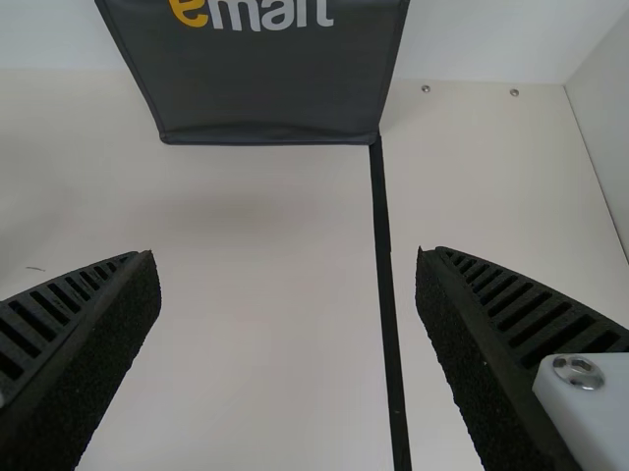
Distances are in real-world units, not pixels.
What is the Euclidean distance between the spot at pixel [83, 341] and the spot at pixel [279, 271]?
38.1 cm
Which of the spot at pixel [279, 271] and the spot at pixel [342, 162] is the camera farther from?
the spot at pixel [342, 162]
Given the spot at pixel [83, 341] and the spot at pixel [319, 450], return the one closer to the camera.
the spot at pixel [83, 341]
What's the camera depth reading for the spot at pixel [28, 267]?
44.6 cm
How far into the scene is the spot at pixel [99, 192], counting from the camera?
49.2 cm
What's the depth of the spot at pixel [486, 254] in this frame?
47.5 cm
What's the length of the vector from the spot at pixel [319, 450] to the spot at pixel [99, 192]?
40.4 cm
